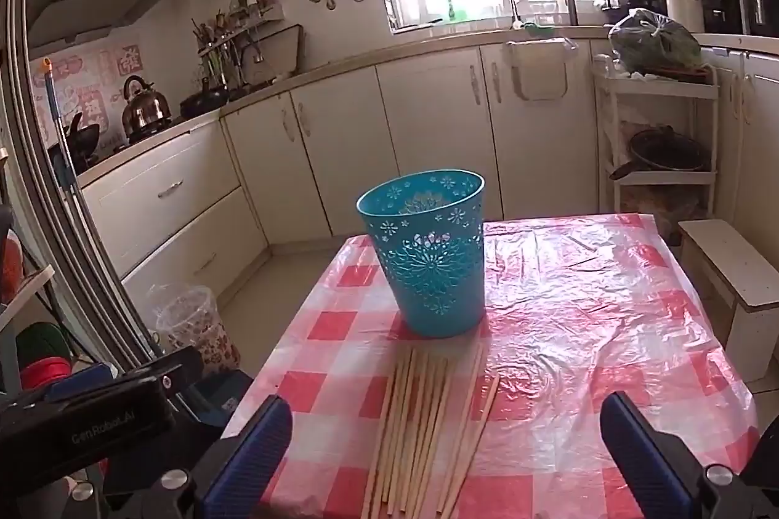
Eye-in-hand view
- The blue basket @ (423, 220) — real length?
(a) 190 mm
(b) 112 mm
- (a) 190 mm
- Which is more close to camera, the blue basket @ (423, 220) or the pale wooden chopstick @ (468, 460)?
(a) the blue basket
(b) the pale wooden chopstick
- (b) the pale wooden chopstick
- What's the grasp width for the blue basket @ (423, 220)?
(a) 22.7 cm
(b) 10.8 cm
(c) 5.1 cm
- (b) 10.8 cm
